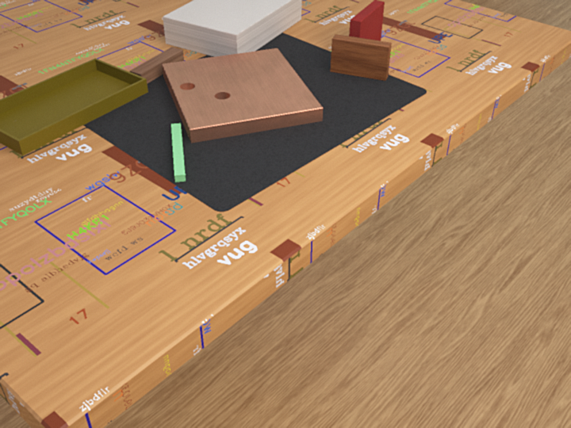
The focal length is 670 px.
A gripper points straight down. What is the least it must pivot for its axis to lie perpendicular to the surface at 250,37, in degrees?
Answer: 90°
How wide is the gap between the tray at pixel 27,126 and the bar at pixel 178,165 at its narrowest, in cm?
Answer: 8.3 cm
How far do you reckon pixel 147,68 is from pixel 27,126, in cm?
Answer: 15.8 cm
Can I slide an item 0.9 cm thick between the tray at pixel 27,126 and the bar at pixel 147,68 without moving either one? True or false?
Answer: false
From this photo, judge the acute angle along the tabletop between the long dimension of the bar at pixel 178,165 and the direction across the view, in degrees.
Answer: 80°
